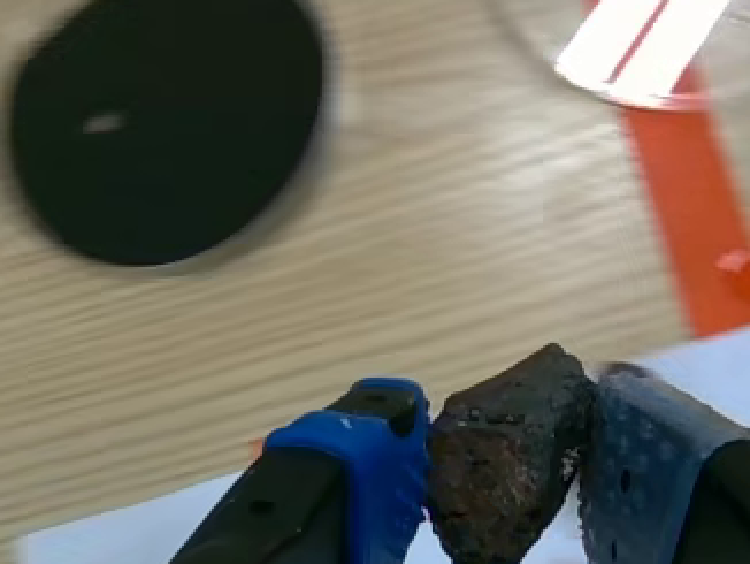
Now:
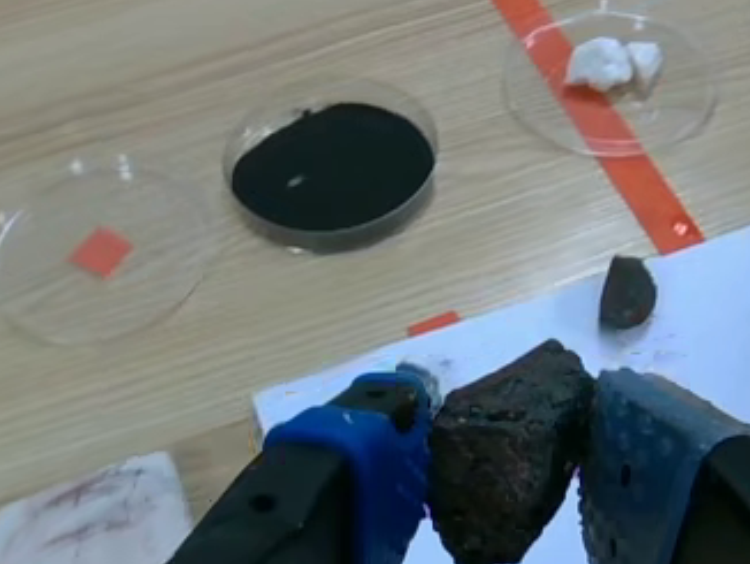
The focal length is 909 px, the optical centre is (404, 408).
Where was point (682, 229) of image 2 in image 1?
[743, 286]
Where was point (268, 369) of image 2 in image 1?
[46, 492]
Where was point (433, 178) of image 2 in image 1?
[325, 134]
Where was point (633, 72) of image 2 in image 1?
out of view
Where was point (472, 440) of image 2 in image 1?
moved
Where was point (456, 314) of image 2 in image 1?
hidden
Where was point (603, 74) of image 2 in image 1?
out of view
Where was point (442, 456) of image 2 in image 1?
moved
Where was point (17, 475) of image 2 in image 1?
out of view
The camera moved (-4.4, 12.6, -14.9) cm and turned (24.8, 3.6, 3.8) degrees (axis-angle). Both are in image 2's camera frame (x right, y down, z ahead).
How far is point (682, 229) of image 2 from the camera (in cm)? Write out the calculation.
Same point in image 1: (743, 286)
Lens distortion: small
Corrected for the turn = (743, 286) rotated by (-24.8, -3.6, -3.8) degrees = (693, 666)
Shift in y = 666 − 229 = 437 px
Pixels from centre = 666 − 408 = 258 px
Depth = (focal length × move down − pixels from centre × move ahead) ÷ shift = (909 × 12.6 − 258 × (-14.9)) ÷ 437 = (11453.4 − (-3844.2)) ÷ 437 = 15297.6 ÷ 437 = 35.0 cm
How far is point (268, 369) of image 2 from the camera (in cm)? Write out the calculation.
Same point in image 1: (46, 492)
Lens distortion: small
Corrected for the turn = (46, 492) rotated by (-24.8, -3.6, -3.8) degrees = (-64, 977)
Shift in y = 977 − 369 = 608 px
Pixels from centre = 977 − 408 = 569 px
Depth = (focal length × move down − pixels from centre × move ahead) ÷ shift = (909 × 12.6 − 569 × (-14.9)) ÷ 608 = (11453.4 − (-8478.1)) ÷ 608 = 19931.5 ÷ 608 = 32.8 cm
